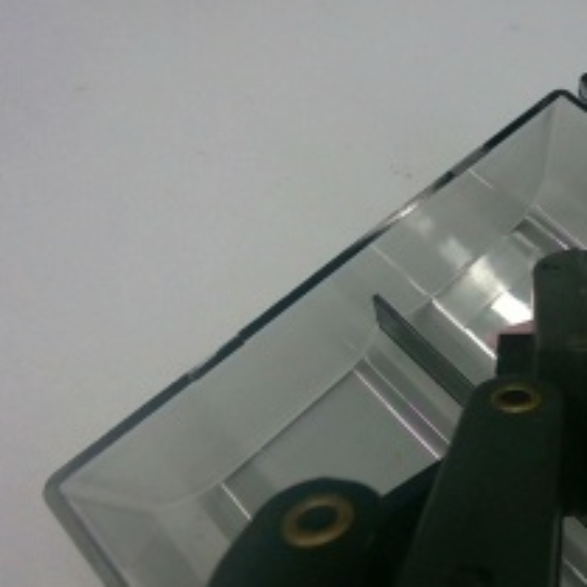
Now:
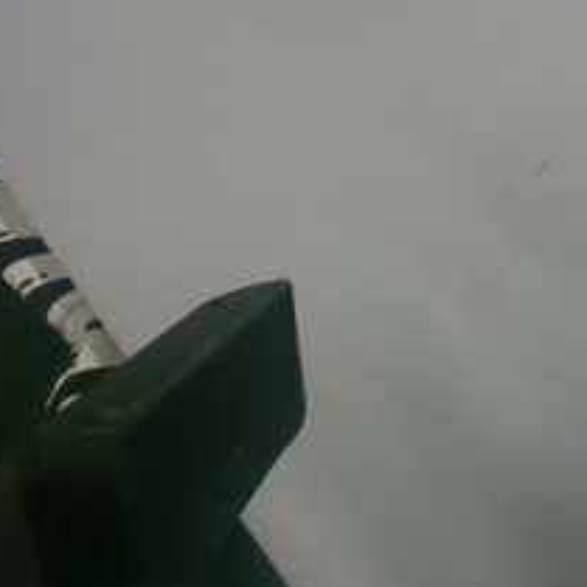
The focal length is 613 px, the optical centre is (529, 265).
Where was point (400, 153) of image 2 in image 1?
out of view
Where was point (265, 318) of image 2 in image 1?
on the gripper
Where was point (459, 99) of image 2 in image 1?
out of view
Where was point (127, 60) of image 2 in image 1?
out of view
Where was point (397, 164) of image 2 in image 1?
out of view
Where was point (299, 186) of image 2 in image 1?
out of view
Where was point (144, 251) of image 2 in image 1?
out of view
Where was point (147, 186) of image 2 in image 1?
out of view
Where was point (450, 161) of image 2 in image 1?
out of view
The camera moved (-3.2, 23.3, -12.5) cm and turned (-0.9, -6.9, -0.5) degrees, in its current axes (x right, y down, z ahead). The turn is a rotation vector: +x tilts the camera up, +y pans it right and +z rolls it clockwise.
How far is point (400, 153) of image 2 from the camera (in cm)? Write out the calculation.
Same point in image 1: out of view, so can't triangulate
Estimated depth ≈ 18.9 cm
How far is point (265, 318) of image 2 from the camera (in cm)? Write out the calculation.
Same point in image 1: it moves with the camera, so can't triangulate
Estimated depth ≈ 8.2 cm
